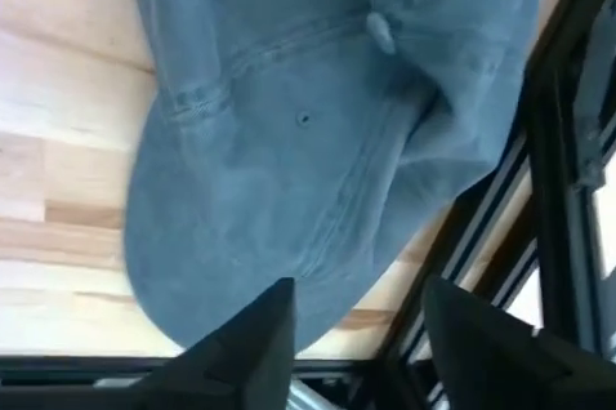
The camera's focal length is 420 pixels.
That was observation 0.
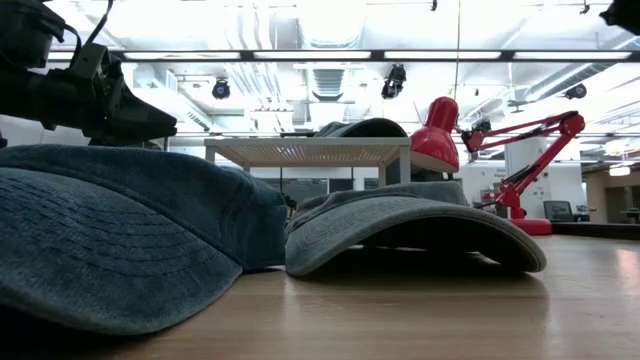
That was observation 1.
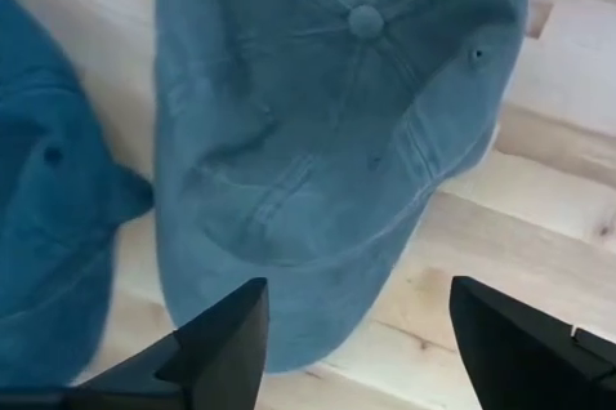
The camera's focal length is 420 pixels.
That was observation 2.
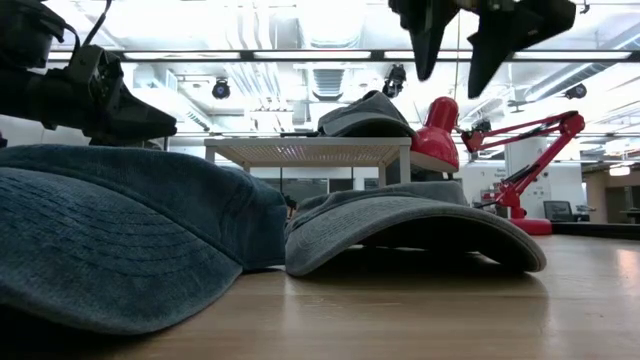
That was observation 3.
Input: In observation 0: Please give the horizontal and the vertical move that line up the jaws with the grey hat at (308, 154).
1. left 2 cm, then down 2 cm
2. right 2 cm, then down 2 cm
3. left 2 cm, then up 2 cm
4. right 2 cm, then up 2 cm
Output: 3
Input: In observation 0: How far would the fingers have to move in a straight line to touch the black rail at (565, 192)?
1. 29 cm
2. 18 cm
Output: 2
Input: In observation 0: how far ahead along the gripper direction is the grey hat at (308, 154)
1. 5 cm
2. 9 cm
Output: 2
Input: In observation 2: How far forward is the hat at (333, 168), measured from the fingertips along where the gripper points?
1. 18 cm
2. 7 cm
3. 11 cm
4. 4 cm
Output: 3
